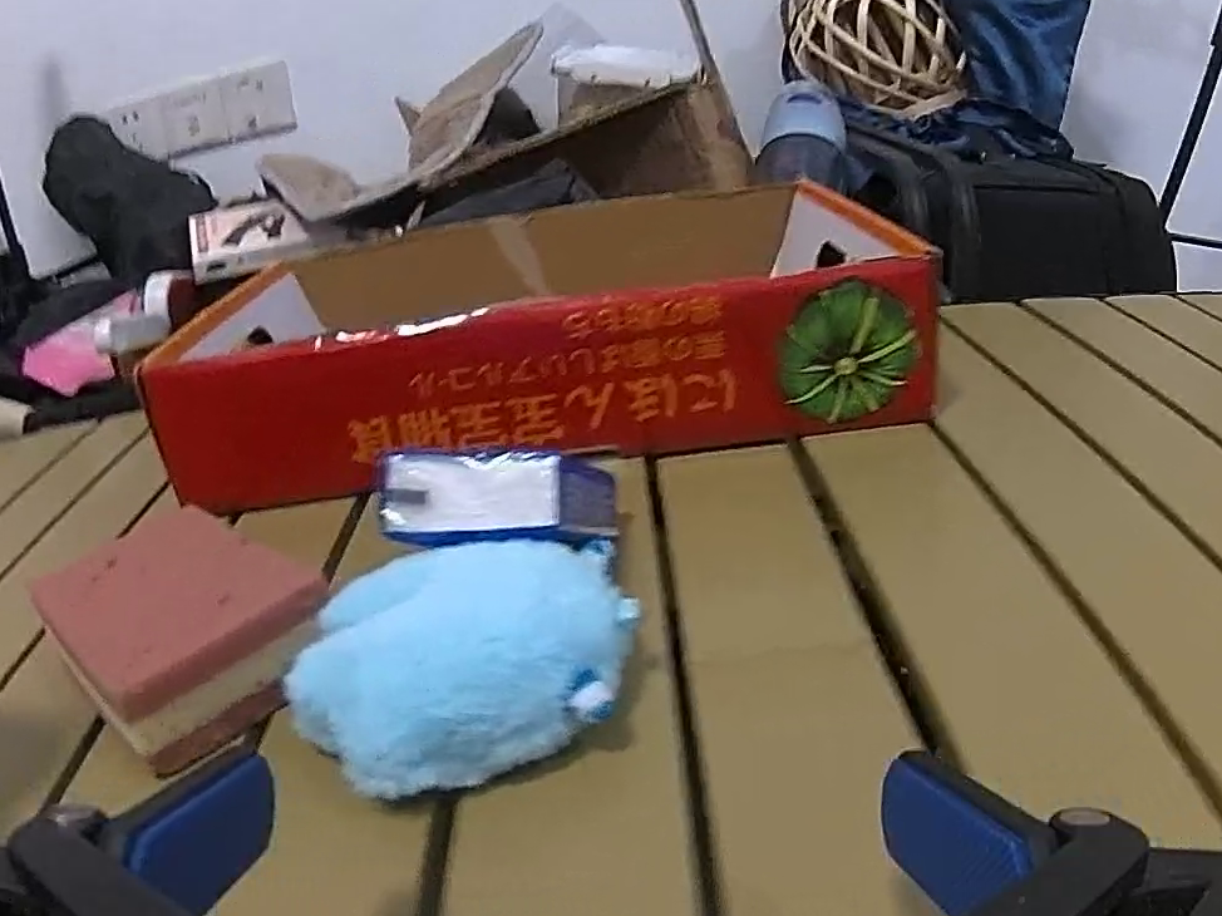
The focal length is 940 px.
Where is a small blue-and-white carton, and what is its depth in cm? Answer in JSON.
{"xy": [496, 497], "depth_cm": 25.0}
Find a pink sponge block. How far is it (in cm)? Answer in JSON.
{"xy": [180, 620], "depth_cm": 24.5}
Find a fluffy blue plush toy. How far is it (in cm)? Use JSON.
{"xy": [469, 665], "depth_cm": 20.8}
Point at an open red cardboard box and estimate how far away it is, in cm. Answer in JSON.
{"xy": [541, 394], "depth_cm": 35.7}
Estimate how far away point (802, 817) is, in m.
0.195
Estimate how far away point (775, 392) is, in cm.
35.8
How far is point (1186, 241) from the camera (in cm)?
85.4
